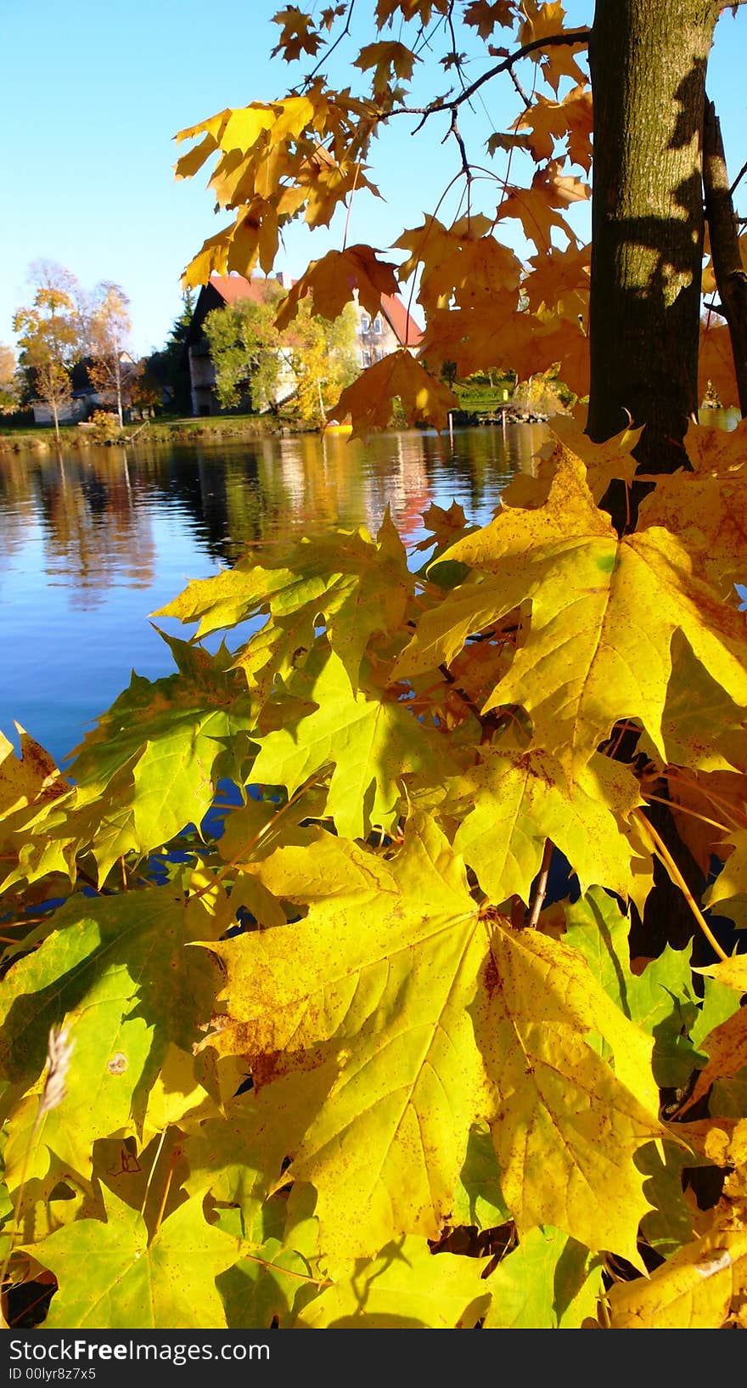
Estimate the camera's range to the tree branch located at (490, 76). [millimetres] 2630
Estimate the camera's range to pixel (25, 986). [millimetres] 1705
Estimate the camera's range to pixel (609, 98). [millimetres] 2189
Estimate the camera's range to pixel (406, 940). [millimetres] 1444
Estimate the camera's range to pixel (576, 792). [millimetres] 1503
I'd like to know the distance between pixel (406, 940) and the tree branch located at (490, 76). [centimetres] 225.0
